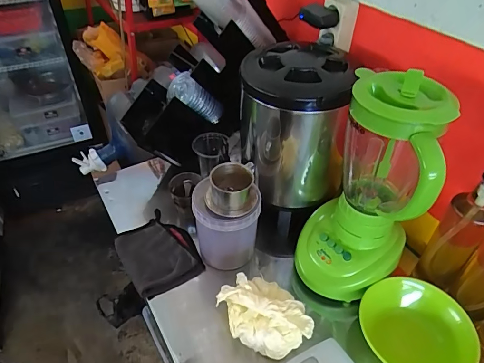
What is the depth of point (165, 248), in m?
0.716
